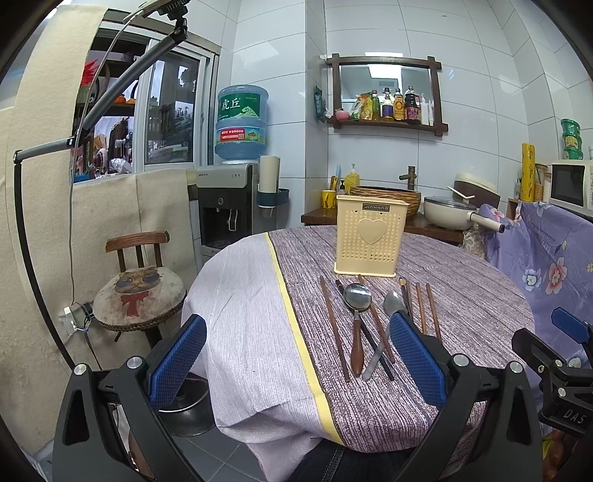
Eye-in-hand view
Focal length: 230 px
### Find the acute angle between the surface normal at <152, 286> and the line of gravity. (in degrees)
1

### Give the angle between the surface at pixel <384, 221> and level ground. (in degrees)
88

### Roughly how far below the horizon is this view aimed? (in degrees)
17

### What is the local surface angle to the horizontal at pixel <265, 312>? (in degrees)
0

